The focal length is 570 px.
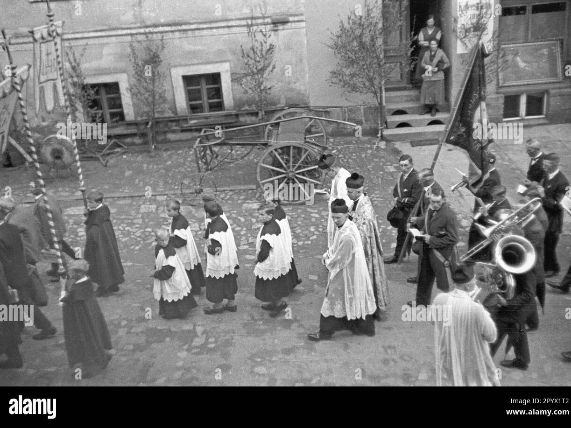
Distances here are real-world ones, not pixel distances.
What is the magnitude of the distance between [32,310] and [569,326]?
18.6ft

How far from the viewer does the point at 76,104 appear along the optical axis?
10.9 meters

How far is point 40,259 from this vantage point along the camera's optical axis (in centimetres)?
687

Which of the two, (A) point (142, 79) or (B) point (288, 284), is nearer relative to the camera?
(B) point (288, 284)

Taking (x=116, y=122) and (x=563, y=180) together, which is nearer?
(x=563, y=180)

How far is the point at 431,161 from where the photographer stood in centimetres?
1009

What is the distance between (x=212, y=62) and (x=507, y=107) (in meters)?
6.05

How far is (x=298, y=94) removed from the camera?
37.4ft

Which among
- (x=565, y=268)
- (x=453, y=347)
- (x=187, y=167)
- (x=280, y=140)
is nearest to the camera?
(x=453, y=347)

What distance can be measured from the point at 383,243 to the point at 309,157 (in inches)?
72.9

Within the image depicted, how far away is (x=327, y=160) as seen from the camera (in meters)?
8.66

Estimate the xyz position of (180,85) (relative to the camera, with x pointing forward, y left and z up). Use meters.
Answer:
(11.19, 2.06, 2.54)

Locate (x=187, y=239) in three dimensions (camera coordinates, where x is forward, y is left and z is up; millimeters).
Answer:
(6538, 1123, -290)

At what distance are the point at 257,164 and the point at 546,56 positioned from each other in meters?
6.61

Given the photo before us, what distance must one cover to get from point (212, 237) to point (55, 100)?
333 cm

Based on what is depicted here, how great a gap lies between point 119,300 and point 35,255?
1.13 meters

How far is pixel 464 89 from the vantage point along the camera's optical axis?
6.48 metres

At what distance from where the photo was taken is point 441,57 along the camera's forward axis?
36.5 feet

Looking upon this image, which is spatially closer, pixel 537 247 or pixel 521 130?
pixel 537 247

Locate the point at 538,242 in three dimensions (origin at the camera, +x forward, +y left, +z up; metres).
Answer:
(5.81, -2.60, -0.29)

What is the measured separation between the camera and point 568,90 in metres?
11.3

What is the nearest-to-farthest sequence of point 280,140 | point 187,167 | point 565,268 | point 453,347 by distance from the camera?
1. point 453,347
2. point 565,268
3. point 280,140
4. point 187,167

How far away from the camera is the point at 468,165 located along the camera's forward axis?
982cm
